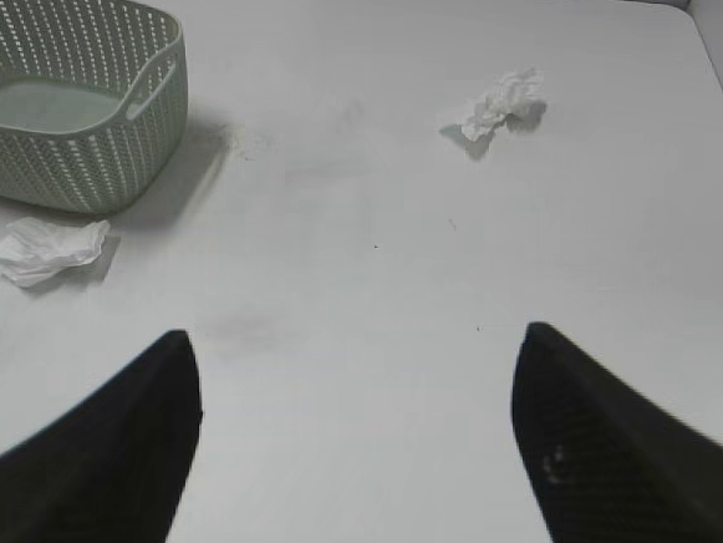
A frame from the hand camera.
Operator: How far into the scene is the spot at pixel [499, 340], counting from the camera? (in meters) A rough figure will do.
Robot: About 0.39 m.
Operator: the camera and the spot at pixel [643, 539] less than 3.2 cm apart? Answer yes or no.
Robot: No.
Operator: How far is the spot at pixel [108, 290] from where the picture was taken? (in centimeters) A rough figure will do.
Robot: About 43 cm.
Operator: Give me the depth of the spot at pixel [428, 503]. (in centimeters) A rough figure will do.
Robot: About 34 cm.
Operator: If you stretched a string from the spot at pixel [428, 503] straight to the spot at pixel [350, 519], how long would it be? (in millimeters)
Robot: About 43 mm.
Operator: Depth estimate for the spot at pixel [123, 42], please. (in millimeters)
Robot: About 513 mm.
